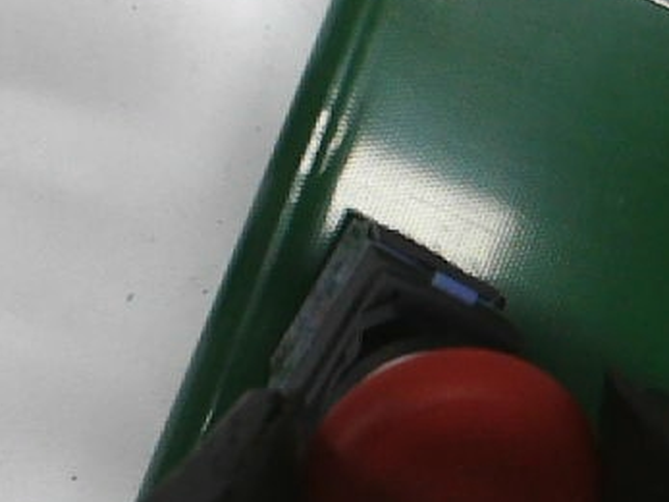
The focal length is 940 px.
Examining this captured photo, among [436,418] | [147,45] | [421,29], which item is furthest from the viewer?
[147,45]

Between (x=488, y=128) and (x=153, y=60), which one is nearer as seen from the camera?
(x=488, y=128)

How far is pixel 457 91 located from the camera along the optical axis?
185 millimetres

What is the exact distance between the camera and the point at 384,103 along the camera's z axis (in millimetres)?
184

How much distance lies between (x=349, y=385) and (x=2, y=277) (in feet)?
0.48

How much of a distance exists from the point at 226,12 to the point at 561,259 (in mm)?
113

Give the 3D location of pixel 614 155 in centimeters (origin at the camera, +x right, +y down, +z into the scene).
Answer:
(5.7, -2.0, 18.9)

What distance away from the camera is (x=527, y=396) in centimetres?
11.8

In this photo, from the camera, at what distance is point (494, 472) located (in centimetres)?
11.6

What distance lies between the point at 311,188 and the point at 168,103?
0.08 m

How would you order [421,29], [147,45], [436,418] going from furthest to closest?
[147,45]
[421,29]
[436,418]

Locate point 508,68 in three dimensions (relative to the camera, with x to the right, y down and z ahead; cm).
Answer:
(3.4, -3.6, 18.5)

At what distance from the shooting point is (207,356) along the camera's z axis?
0.632 ft

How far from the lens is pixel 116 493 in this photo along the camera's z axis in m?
0.26

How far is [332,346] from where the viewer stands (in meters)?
0.15

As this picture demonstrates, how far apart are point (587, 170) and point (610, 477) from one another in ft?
0.28

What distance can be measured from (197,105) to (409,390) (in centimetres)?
15.2

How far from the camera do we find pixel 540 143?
7.39 inches

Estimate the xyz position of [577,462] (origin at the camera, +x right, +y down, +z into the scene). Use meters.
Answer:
(0.031, 0.027, 0.119)

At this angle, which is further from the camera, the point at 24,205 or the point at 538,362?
the point at 24,205

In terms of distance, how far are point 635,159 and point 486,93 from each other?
0.113ft

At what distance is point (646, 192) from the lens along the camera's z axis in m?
0.19

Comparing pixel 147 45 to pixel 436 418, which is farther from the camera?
pixel 147 45
